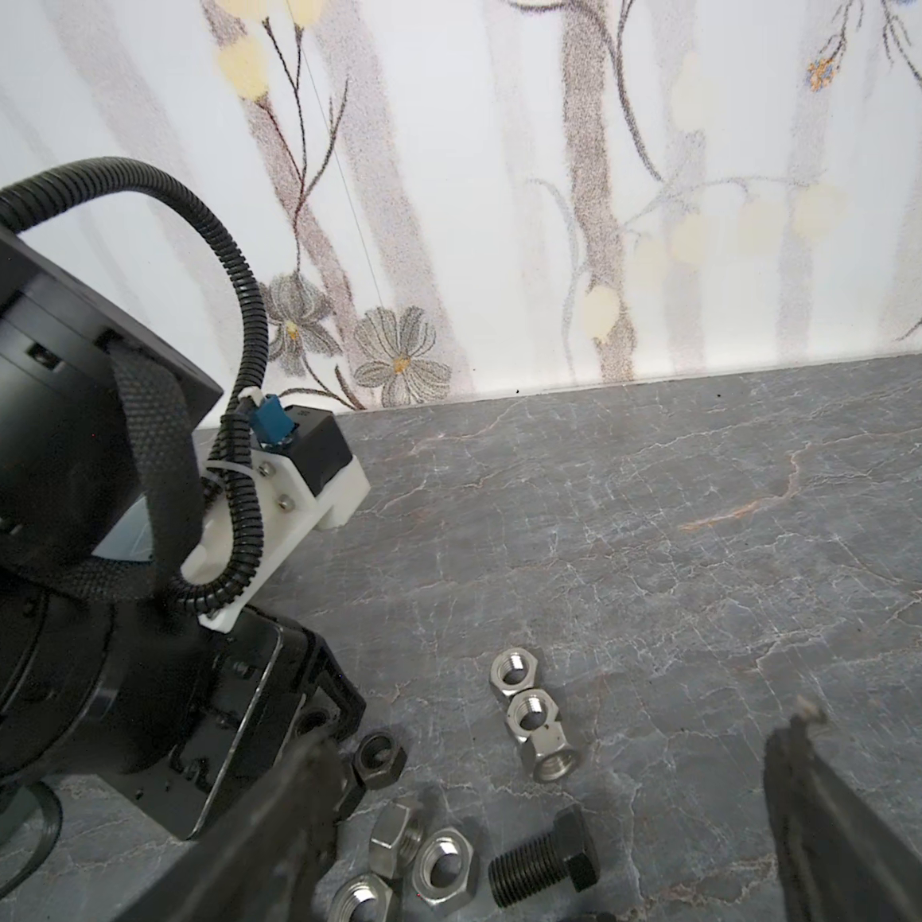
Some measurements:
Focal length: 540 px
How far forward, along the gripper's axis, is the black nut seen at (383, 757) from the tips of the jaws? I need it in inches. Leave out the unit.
4.4
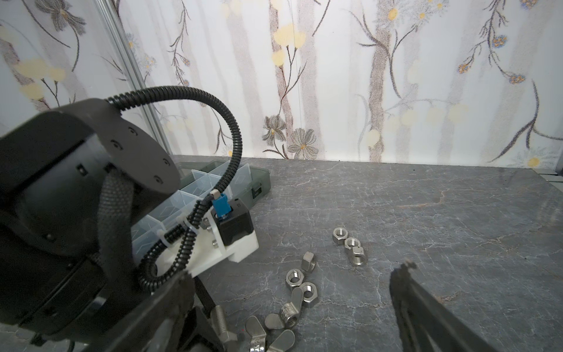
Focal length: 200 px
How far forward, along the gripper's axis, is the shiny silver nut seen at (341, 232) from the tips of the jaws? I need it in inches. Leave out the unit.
7.8
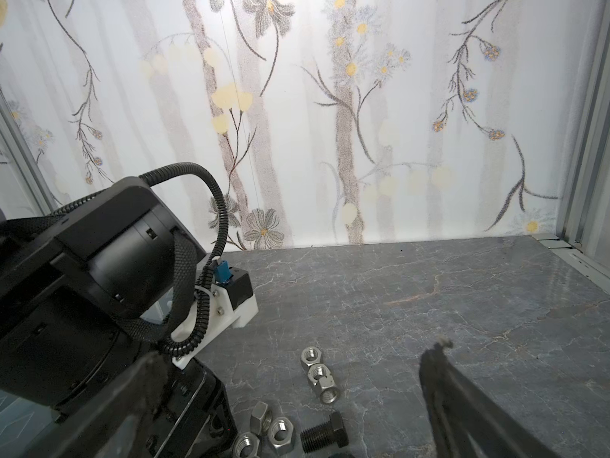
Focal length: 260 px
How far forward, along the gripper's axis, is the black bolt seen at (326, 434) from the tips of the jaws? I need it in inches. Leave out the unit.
2.5
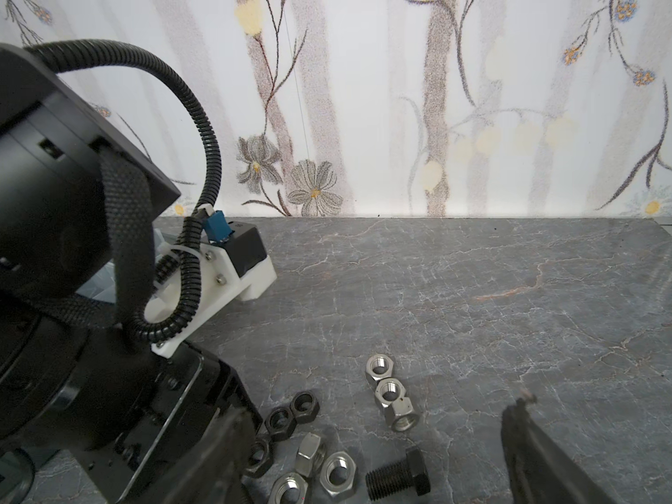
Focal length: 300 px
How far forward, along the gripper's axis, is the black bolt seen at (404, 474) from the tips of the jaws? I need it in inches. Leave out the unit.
2.2
